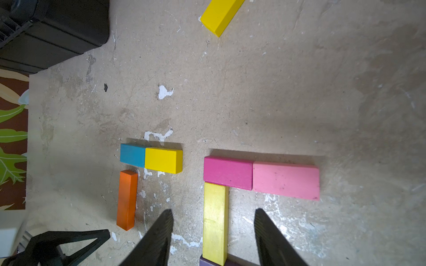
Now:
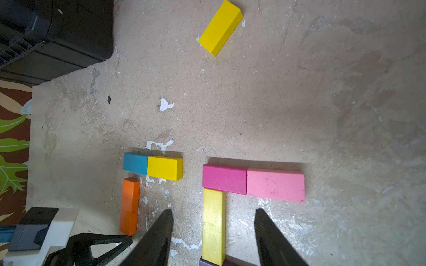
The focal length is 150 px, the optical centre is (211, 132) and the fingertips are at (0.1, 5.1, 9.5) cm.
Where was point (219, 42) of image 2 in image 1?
[223, 20]
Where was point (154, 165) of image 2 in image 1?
[152, 157]
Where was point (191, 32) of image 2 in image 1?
[193, 11]
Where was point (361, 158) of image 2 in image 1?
[387, 151]
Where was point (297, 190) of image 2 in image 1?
[310, 186]
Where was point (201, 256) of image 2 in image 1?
[202, 254]
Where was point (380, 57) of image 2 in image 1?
[416, 31]
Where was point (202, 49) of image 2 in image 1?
[205, 29]
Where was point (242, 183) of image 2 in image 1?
[247, 177]
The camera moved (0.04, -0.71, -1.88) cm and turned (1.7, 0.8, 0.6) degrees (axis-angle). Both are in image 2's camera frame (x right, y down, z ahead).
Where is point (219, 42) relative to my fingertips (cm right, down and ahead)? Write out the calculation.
Match in image 1: (223, 20)
Lens distortion: small
With the camera's turn undone = (223, 20) rotated by (-1.7, -0.8, -0.6) degrees = (220, 27)
Shift in y = 27 - 42 = -15 px
Pixels from centre = 27 - 132 = -105 px
Depth = (focal length * move down - pixels from centre * move ahead) / shift = (150 * (-0.71) - (-105) * (-1.88)) / (-15) = (-106.5 - 197.4) / (-15) = -303.9 / (-15) = 20.3 cm
Right of the camera: about 1.1 cm
Down from the camera: about -11.4 cm
From the fingertips = (right, down, depth) - fingertips = (1.1, -11.4, 20.3) - (0.1, 5.1, 9.5) = (1.0, -16.5, 10.8) cm
Between the fingers? no
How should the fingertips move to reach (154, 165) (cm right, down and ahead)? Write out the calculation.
Match in image 1: (152, 157)
Lens distortion: small
With the camera's turn undone = (152, 157) rotated by (-1.7, -0.8, -0.6) degrees = (150, 162)
Shift in x = 150 - 154 = -4 px, too small to triangulate
Estimated depth: about 24.2 cm
Right of the camera: about -9.2 cm
Down from the camera: about 5.0 cm
From the fingertips = (right, down, depth) - fingertips = (-9.2, 5.0, 24.2) - (0.1, 5.1, 9.5) = (-9.3, -0.1, 14.7) cm
Between the fingers? no
